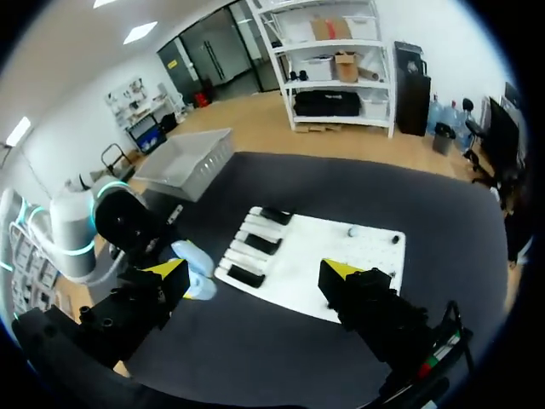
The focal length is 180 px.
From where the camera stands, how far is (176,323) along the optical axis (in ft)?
0.792

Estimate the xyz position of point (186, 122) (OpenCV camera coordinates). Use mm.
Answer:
(-1660, -1722, 3551)

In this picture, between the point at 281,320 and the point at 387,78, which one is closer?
the point at 281,320

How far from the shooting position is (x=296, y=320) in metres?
0.209

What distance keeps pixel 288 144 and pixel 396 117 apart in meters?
1.425

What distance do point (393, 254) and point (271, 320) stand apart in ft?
0.698

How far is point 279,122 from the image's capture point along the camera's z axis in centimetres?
218.6

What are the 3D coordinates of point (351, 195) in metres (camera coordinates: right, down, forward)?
(0.175, -0.007, 0.319)

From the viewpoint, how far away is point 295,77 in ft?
5.043

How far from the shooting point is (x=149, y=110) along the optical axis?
3.199m

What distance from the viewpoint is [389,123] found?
1.361 m

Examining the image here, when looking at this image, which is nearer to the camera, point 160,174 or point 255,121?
point 160,174

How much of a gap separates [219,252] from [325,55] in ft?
6.496

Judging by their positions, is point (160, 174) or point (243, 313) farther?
point (160, 174)

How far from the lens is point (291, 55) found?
61.76 inches

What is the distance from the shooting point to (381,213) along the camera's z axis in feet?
0.893

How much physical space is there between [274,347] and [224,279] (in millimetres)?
142

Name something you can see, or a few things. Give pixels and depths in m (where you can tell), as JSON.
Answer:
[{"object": "board", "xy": [311, 247], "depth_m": 0.275}, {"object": "case", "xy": [193, 269]}]
